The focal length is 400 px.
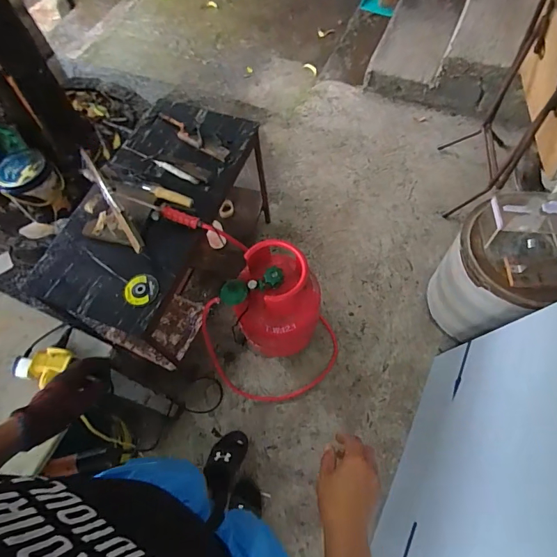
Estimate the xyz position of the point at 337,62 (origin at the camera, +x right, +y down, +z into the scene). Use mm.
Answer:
(368, -1351, 2479)

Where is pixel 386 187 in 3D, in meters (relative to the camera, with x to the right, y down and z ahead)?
(0.535, -0.449, 1.962)

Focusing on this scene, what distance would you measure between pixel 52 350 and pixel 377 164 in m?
1.718

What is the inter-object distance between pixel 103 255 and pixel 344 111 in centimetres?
160.7

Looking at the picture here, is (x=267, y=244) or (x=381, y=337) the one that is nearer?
(x=267, y=244)

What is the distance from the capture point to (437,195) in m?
1.936

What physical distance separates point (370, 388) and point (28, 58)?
6.245 ft

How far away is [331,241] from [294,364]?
0.596m

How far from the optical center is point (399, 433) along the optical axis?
1476 mm

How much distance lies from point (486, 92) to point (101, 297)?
2.009m

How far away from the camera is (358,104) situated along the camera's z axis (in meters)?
2.226

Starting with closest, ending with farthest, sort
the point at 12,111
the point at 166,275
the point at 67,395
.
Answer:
the point at 67,395 → the point at 166,275 → the point at 12,111

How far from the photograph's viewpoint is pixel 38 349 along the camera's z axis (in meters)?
0.862

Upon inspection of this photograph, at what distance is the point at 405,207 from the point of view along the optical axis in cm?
189.4

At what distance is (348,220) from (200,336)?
87.1 cm

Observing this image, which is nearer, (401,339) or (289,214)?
(401,339)

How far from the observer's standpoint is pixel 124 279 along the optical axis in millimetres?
1146

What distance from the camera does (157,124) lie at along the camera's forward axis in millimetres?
1397

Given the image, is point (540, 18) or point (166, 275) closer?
point (166, 275)

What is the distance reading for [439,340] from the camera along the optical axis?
5.226 ft

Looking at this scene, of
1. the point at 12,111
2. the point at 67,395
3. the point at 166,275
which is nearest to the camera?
the point at 67,395

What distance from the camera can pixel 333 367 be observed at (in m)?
1.565

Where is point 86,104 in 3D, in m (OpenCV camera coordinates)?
(-1.027, -0.930, 2.125)
